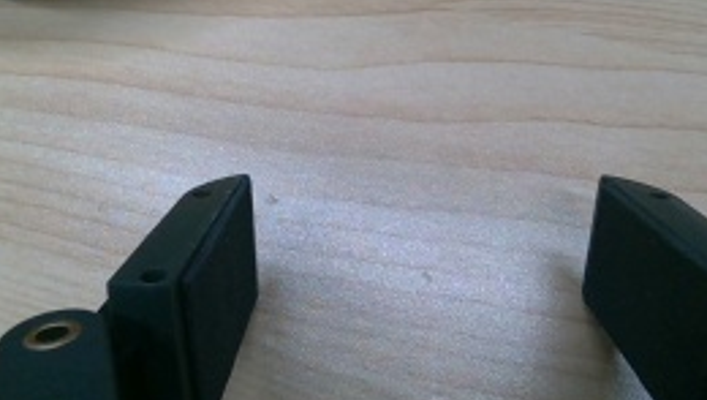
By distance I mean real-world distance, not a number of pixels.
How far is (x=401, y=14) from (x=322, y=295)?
2.82 inches

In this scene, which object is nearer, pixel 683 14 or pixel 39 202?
pixel 39 202

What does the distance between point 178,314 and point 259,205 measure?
5.4cm

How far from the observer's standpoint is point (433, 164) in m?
0.122

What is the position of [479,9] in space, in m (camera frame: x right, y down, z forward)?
(0.031, -0.046, 0.142)

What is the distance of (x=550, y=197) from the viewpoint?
0.118 meters

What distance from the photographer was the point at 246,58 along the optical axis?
0.445 ft

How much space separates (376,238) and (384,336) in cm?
1.9

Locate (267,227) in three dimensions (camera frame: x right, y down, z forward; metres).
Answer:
(-0.016, 0.005, 0.116)

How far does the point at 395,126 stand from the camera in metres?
0.126

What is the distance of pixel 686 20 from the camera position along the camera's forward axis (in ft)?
0.457

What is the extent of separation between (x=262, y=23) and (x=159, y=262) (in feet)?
0.286

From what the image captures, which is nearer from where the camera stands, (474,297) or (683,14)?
(474,297)

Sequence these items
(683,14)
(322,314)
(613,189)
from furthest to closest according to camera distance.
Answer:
(683,14) > (322,314) > (613,189)

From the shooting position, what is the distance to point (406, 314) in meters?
0.107

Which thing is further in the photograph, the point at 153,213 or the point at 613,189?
the point at 153,213

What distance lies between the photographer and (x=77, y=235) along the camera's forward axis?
116 millimetres

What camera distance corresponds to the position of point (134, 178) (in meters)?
0.121

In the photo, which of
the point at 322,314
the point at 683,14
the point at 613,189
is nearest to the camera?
the point at 613,189

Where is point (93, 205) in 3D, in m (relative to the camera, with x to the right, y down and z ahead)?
(-0.051, 0.001, 0.119)

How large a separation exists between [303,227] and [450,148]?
0.035 meters

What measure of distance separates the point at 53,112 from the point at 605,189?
0.112 meters

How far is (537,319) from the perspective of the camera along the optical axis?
4.18 inches
